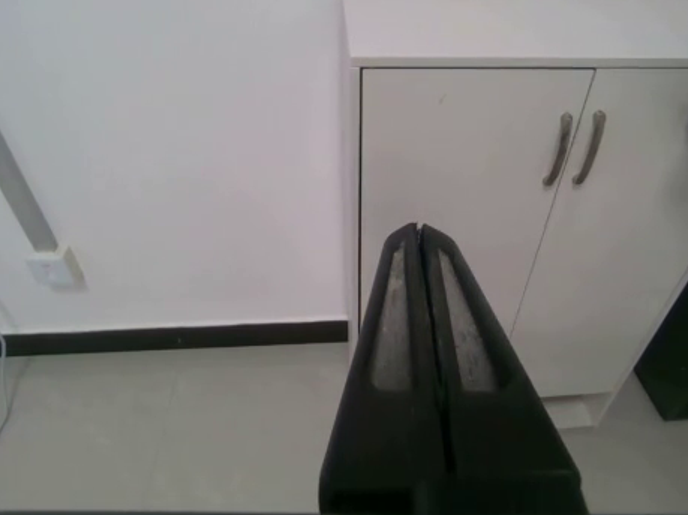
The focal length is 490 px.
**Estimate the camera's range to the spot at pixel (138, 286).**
~1.200 m

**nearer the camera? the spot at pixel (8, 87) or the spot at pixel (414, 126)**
the spot at pixel (414, 126)

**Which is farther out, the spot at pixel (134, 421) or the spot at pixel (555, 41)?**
the spot at pixel (134, 421)

